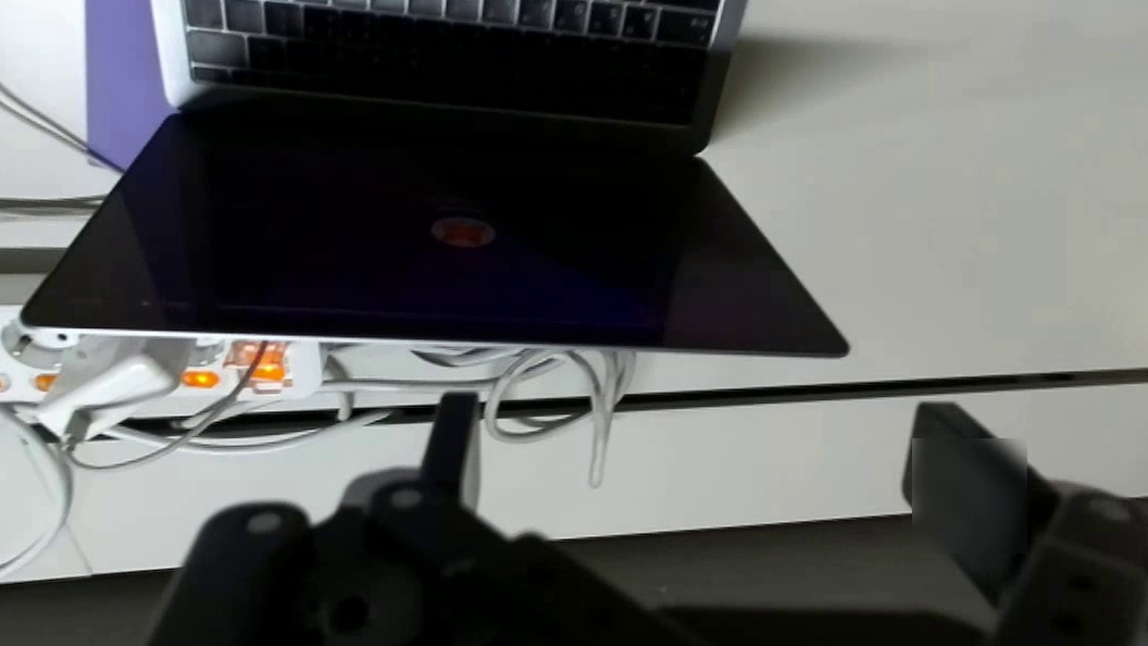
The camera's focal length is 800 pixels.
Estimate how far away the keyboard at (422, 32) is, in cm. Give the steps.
True span: about 27.6 cm
Opposite edges: (187, 32), (713, 32)
Span in the image = 713 - 187 = 526 px
Depth = focal length * true span / span in the image = 800 * 27.6 / 526 = 42.0 cm
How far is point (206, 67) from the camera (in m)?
0.415
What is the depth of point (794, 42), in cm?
45.8
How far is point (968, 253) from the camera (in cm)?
57.2
